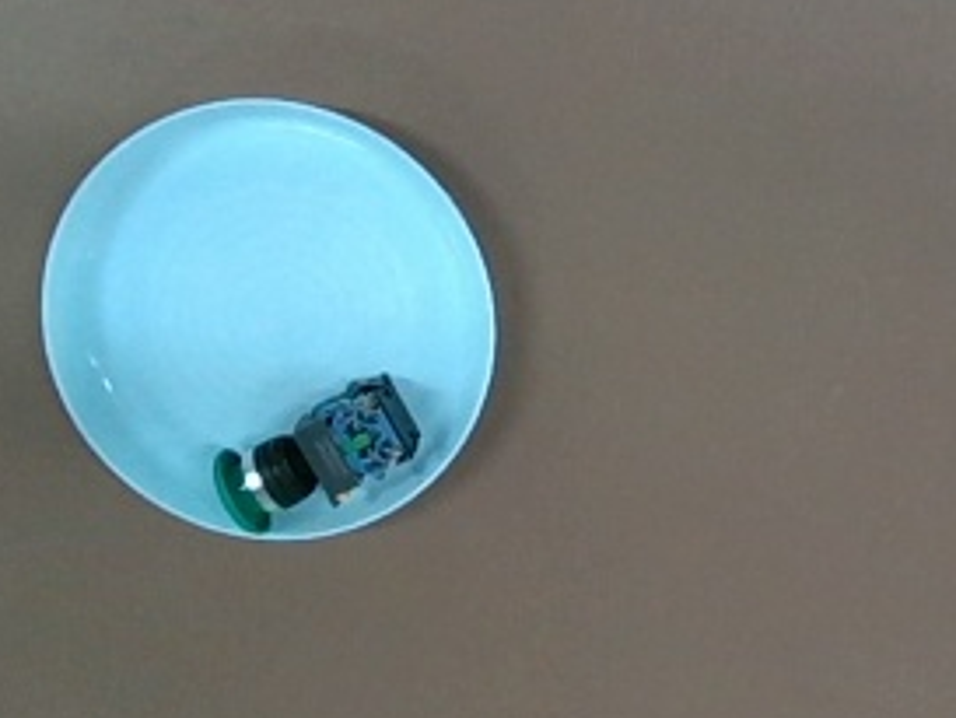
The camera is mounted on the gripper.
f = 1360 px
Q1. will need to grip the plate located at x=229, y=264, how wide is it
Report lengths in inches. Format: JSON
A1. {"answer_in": 7.3}

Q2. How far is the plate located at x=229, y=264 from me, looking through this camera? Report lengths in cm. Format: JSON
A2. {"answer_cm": 56.3}

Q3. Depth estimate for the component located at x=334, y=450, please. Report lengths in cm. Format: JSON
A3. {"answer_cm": 54.8}

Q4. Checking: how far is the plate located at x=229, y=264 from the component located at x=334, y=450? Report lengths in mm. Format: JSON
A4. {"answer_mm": 90}

